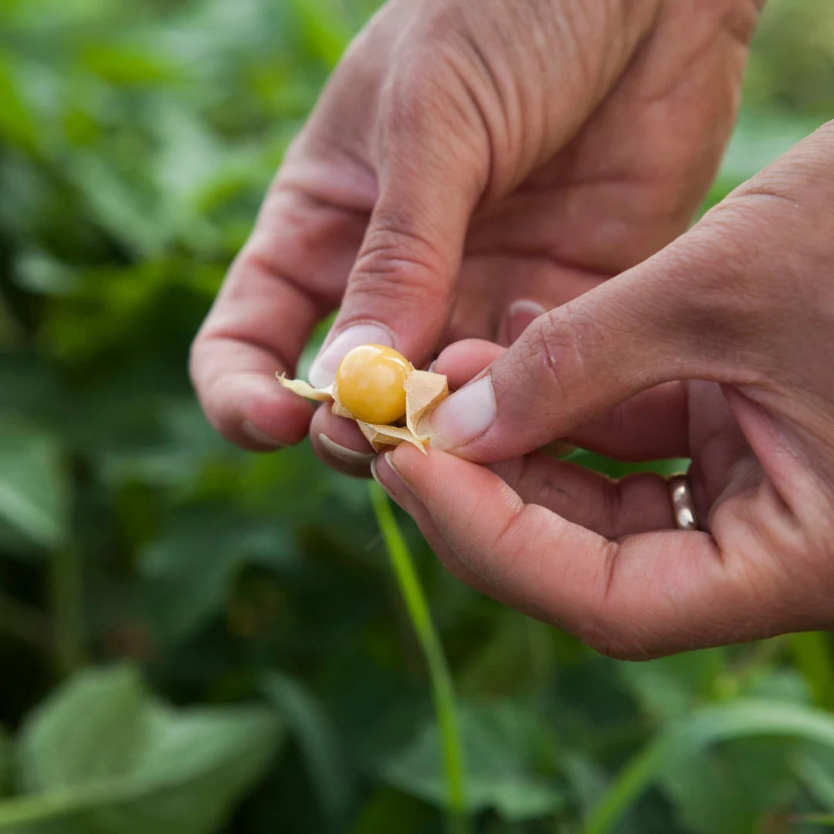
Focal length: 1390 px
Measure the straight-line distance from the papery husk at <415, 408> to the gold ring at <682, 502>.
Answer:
5.9 centimetres
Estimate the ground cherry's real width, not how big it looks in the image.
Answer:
1.4 centimetres
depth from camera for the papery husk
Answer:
25.9 centimetres
